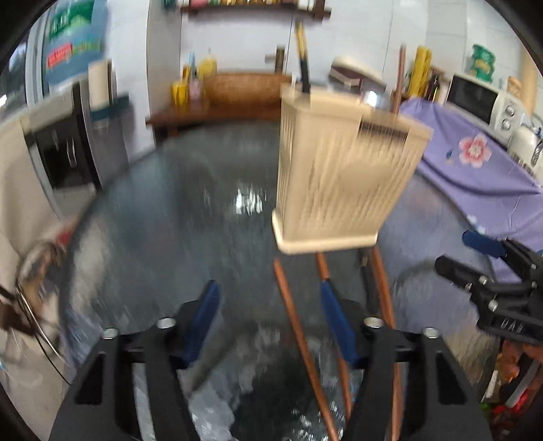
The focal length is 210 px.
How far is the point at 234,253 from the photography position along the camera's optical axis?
22.6 centimetres

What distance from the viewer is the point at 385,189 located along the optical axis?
181 mm

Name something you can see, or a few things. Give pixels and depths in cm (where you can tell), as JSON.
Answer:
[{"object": "water dispenser", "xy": [71, 136]}, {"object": "brown chopstick", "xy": [400, 78]}, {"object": "purple flowered cloth", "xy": [475, 163]}, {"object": "microwave", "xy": [475, 98]}, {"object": "beige slatted utensil holder", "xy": [343, 170], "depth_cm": 15.8}, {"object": "round glass table", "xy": [170, 204]}]

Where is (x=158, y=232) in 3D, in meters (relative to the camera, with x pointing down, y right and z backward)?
(0.006, -0.142, -0.236)

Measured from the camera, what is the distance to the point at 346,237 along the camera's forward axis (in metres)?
0.231

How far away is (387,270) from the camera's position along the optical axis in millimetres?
222

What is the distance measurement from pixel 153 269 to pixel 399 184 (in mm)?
276

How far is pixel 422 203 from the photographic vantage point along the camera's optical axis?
0.348 m

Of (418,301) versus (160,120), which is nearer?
(418,301)

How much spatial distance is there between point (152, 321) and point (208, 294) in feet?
0.379

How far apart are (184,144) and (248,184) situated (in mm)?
231

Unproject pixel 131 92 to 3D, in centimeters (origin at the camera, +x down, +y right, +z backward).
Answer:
(-55.9, -57.8, -57.4)

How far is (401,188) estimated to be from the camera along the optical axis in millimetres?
183

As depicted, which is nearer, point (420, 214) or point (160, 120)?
point (420, 214)

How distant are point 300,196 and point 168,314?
0.163 m

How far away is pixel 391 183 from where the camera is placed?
0.176 m

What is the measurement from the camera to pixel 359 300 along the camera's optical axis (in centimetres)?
19.3

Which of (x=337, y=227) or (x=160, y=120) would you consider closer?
(x=337, y=227)
